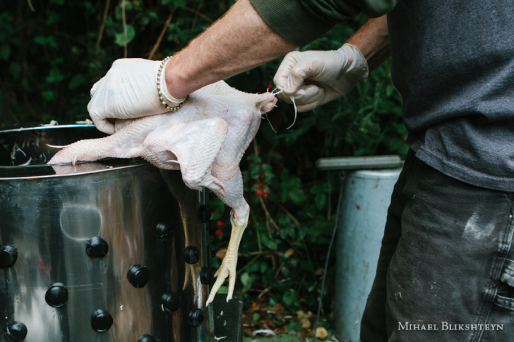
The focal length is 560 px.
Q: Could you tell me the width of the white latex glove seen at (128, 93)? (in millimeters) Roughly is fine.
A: About 114 mm
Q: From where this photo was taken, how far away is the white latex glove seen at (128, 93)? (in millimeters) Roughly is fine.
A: About 765 mm
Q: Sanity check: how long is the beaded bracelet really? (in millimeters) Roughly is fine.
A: About 66 mm
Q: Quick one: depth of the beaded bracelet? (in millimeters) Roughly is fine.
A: About 756 mm
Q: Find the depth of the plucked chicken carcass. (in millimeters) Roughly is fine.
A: About 740 mm
